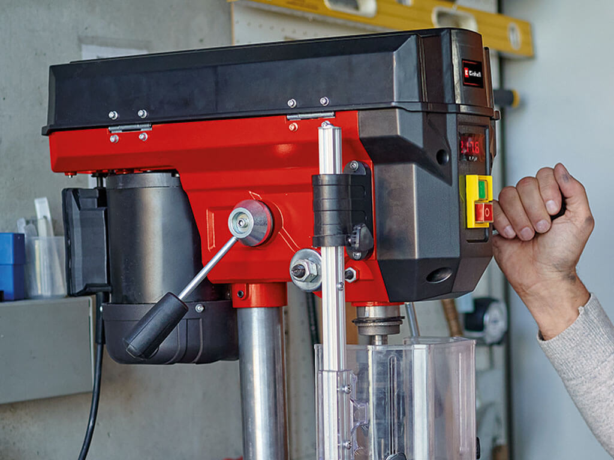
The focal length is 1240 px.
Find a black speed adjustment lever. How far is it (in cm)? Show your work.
Location: (174, 305)
Endpoints: (129, 353), (265, 205)
Size in pixels = √((265 - 129)² + (353 - 205)²) = 201 px
True size ≈ 19.2 cm
Depth = focal length × true size / size in pixels = 1240 × 19.2 / 201 = 118.4 cm
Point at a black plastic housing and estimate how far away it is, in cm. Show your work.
Location: (273, 80)
Endpoints: (51, 96), (487, 68)
Size in pixels = √((487 - 51)² + (96 - 68)²) = 437 px
True size ≈ 42.7 cm
Depth = focal length × true size / size in pixels = 1240 × 42.7 / 437 = 121.2 cm
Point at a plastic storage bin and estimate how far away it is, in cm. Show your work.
Location: (45, 266)
Endpoints: (45, 236), (45, 296)
Size in pixels = 296 - 236 = 60 px
True size ≈ 7.5 cm
Depth = focal length × true size / size in pixels = 1240 × 7.5 / 60 = 155.0 cm
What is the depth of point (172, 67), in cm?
125.6
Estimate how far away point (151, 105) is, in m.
1.259
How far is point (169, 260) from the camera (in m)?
1.287
